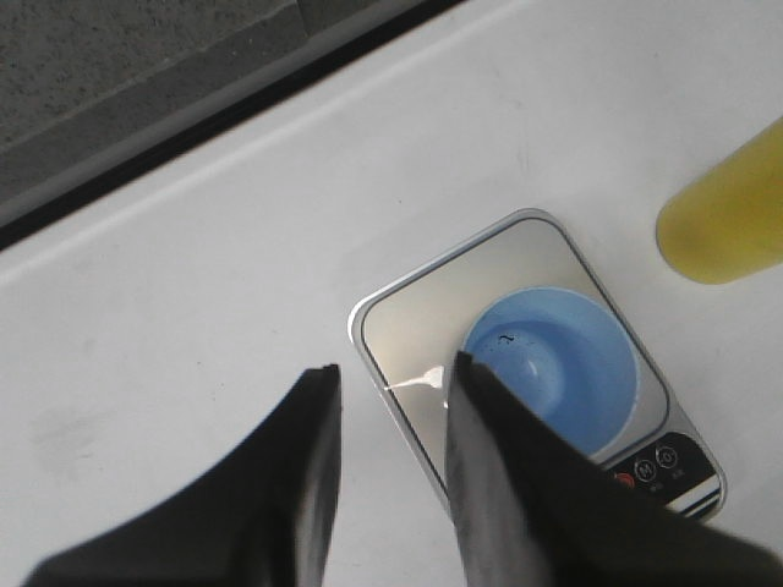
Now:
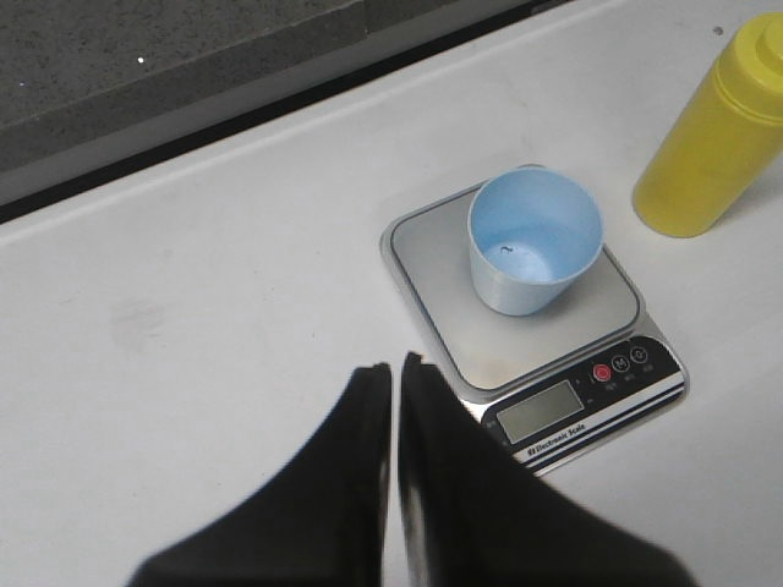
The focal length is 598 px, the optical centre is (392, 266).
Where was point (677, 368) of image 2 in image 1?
[711, 471]
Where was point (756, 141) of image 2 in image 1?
out of view
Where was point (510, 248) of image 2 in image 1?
[511, 337]
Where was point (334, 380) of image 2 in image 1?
hidden
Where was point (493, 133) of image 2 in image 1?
[482, 149]
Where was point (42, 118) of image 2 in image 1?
out of view
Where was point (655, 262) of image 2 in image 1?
[685, 318]
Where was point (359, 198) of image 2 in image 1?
[318, 251]
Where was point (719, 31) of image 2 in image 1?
out of view
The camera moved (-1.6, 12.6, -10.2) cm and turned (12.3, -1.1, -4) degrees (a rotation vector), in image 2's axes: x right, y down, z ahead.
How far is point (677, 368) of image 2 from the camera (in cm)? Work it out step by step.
Match in image 1: (711, 471)
Lens distortion: small
Without the rotation = (711, 471) rotated by (-12.3, 1.1, 4) degrees = (741, 658)
Parallax in y = 658 - 368 = 290 px
Pixels from centre = 658 - 266 = 392 px
Depth = (focal length * move down - pixels from centre * move ahead) / parallax = (598 * 12.6 - 392 * (-10.2)) / 290 = (7534.8 - (-3998.4)) / 290 = 11533.2 / 290 = 39.8 cm
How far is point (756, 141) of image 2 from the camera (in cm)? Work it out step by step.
Match in image 1: out of view, so can't triangulate
Depth by eye ~ 34.5 cm
